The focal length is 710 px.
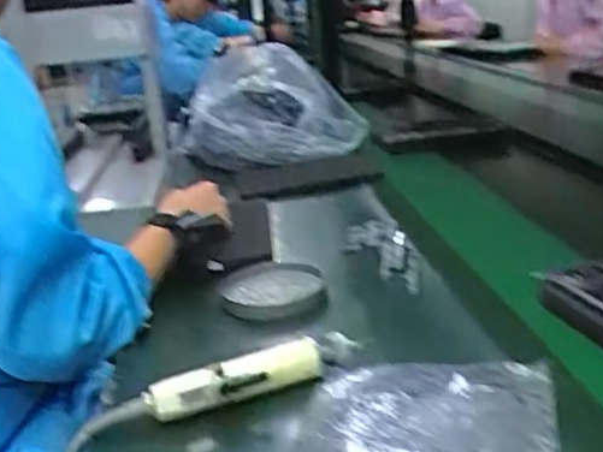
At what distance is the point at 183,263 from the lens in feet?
2.761

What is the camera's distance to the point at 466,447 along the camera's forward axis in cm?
46.0

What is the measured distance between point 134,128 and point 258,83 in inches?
14.50

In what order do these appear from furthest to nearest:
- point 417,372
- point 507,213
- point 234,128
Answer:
point 234,128
point 507,213
point 417,372

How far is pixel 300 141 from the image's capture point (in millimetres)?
1284

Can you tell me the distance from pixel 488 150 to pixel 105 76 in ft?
3.431

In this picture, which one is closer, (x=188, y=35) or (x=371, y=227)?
(x=371, y=227)

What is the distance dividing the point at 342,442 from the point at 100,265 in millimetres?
351

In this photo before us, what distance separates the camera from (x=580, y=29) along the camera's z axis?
2.553 m

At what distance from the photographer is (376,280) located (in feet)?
2.607

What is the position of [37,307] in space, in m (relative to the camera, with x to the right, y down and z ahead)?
(-0.249, 0.077, 0.663)

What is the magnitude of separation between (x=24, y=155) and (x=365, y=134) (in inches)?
30.39

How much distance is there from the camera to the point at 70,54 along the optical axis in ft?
5.295

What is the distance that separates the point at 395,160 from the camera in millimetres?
1313

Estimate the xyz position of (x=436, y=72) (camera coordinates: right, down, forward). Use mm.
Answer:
(462, -526, 2435)

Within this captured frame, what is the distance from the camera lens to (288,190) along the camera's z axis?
3.995 ft

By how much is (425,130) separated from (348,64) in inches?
59.27

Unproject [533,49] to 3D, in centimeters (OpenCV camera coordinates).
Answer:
(80.1, -60.8, 245.8)

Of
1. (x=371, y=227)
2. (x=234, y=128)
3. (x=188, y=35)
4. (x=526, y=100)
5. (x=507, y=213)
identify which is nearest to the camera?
(x=371, y=227)

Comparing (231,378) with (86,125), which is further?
(86,125)

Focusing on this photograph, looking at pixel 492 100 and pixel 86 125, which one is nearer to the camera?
pixel 86 125

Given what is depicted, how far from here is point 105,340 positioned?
2.286ft

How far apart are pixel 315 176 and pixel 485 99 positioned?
123.3 cm
